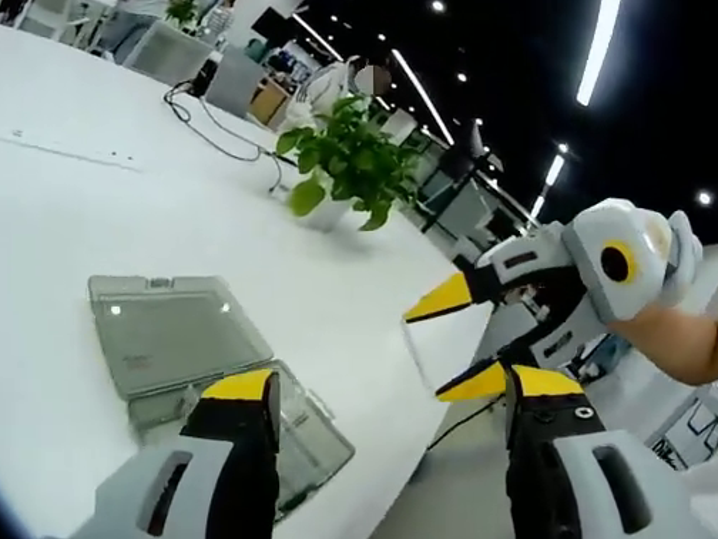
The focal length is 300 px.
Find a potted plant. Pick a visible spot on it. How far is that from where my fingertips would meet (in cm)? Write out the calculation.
Where the fingertips would meet: at (397, 381), depth ≈ 11.6 cm
Potted plant: at (356, 170), depth ≈ 63.1 cm
Ahead = object depth - fingertip depth = 63.1 - 11.6 = 51.5 cm
Right of the fingertips ≈ -7.4 cm
Down from the fingertips ≈ -21.0 cm
Straight-line distance = √(ahead² + right² + down²) = √(51.5² + (-7.4)² + (-21.0)²) = 56.1 cm
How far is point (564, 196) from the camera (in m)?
4.46
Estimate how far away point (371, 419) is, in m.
0.32
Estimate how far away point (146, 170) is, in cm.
35.5
